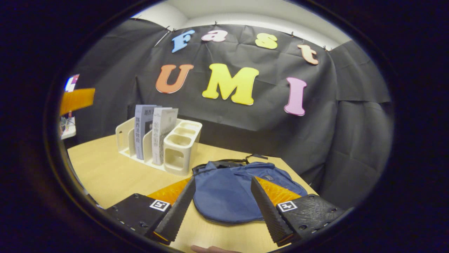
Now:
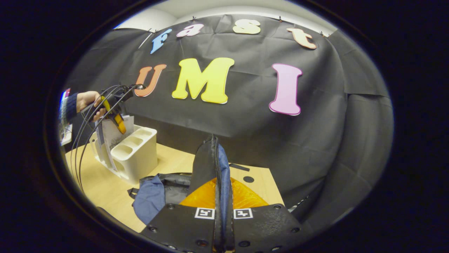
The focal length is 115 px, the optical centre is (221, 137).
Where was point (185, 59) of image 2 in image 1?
[215, 63]
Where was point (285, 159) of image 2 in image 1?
[294, 149]
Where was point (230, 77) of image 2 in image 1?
[255, 85]
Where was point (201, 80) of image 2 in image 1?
[231, 85]
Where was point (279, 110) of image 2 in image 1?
[291, 111]
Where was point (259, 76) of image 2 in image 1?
[276, 86]
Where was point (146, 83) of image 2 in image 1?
[171, 80]
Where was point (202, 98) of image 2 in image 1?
[232, 99]
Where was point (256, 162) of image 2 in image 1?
[272, 152]
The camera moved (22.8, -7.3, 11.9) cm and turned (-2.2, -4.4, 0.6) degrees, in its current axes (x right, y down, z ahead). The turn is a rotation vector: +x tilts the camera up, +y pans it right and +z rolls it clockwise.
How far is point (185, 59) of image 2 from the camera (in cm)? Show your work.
In image 1: (215, 63)
Lens distortion: too large to triangulate
Depth by eye ≈ 56.0 cm
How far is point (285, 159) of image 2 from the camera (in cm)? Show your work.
In image 1: (294, 149)
Lens distortion: too large to triangulate
Depth by eye ≈ 55.7 cm
